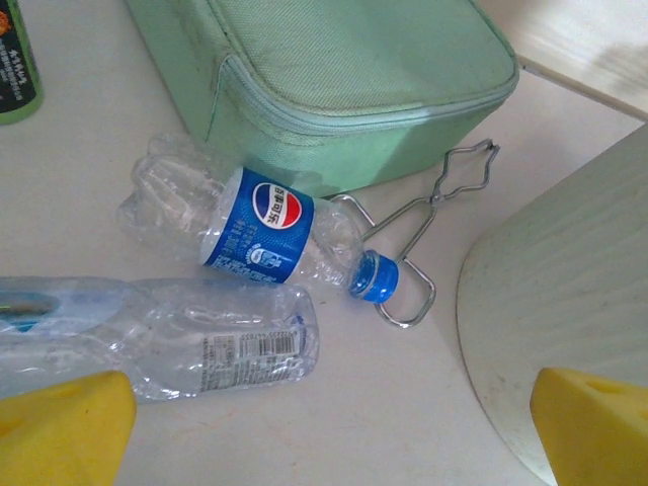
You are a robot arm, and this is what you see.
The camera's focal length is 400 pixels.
How far ahead along the tool axis is the mint-green case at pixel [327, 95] from the TCP, in cm?
14.1
quick check: the Pepsi bottle at pixel [226, 218] left or right of the tool tip
left
Work out where to send the fingers, relative to themselves, to reach the green bottle at pixel [21, 91]. Use cm.
16.2 left, then 5.4 up, then 15.1 forward
How far do you have to raise or lower the gripper, in its own frame, to point straight at the mint-green case, in cm?
5.2 up
How far in front of the end effector tip, along its axis, is the Pepsi bottle at pixel [226, 218], in cm?
10.4
State the up/down offset of the Pepsi bottle at pixel [226, 218] from the gripper's pointing line in the gripper's own frame. Use cm.
0.1 up
